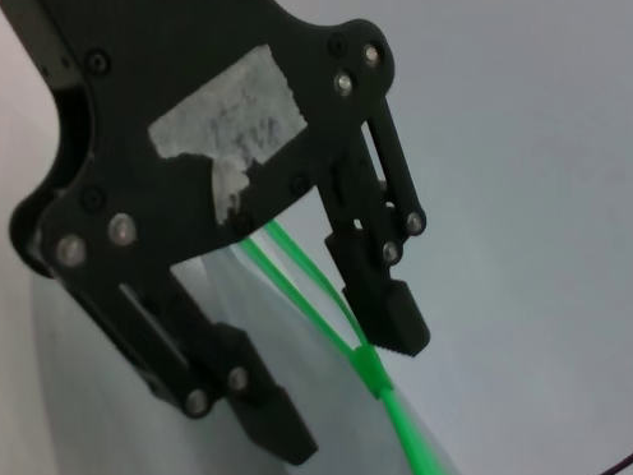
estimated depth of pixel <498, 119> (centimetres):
49.2
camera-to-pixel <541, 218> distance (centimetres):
46.6
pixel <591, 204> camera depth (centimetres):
45.0
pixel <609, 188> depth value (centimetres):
44.5
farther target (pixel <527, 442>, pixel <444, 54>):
pixel <444, 54>
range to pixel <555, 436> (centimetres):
44.4
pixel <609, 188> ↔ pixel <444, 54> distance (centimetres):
14.8
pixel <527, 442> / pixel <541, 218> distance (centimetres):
13.1
